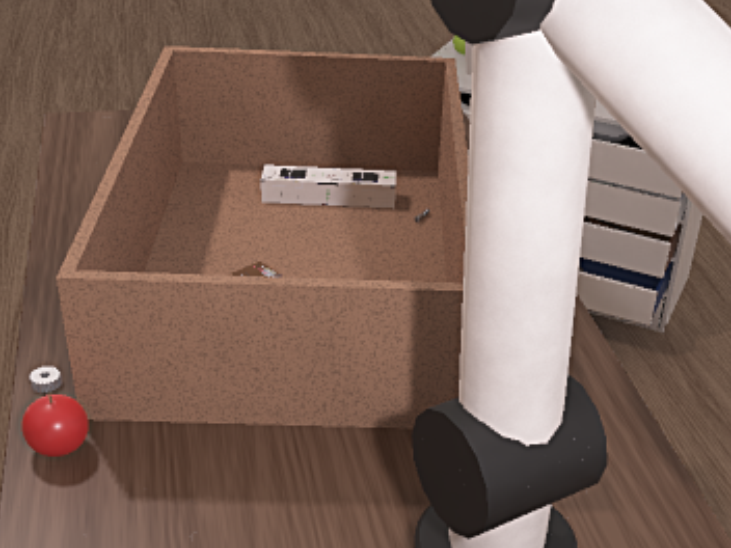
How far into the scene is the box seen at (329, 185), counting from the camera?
150 cm
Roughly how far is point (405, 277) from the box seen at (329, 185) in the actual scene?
21 cm
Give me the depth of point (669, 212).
260 cm
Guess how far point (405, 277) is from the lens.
136 cm
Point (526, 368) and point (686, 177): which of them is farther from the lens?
point (526, 368)
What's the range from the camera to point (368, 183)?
150 cm
